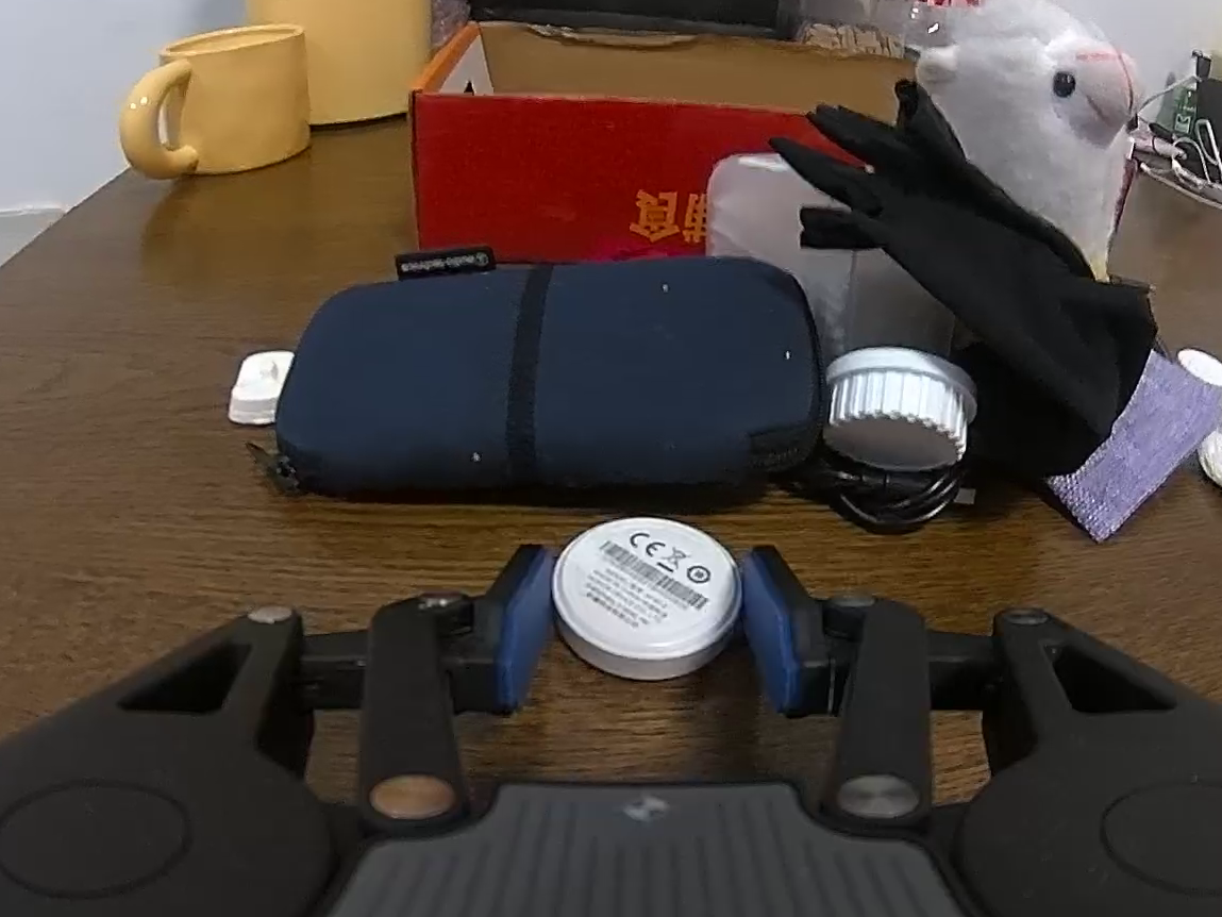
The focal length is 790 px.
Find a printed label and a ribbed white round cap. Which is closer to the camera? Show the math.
Printed label: at (648, 598), depth: about 14.4 cm
Ribbed white round cap: at (898, 404), depth: about 17.9 cm
Compare the depths: 14.4 < 17.9
Answer: printed label
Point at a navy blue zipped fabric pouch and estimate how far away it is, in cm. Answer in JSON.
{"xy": [541, 372], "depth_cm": 18.4}
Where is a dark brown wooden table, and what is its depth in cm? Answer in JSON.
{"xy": [63, 463], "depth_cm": 18.9}
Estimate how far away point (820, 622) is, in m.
0.107
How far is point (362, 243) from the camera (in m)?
0.330
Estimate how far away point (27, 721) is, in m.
0.119
